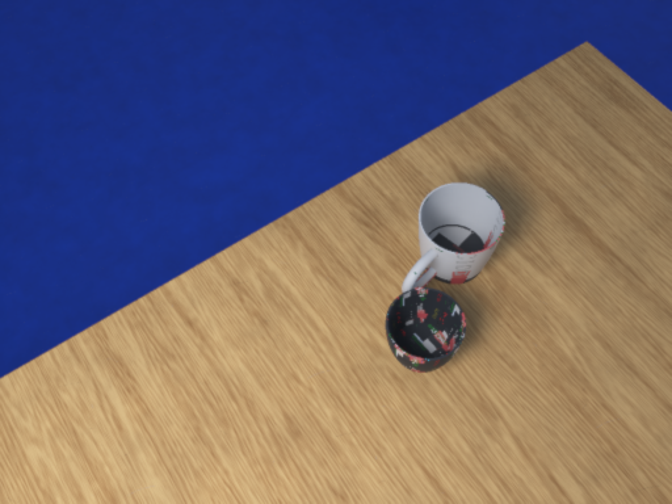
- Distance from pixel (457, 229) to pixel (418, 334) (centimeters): 12.4
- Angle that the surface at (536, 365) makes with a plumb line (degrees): 90
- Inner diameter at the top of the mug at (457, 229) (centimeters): 7.6
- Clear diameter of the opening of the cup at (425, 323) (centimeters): 6.6
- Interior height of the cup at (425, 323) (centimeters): 5.1
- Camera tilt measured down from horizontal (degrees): 60
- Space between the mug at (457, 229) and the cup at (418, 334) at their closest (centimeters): 0.6
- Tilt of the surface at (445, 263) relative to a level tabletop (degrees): 85
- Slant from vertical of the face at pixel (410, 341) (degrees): 90
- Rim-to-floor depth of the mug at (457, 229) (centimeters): 6.5
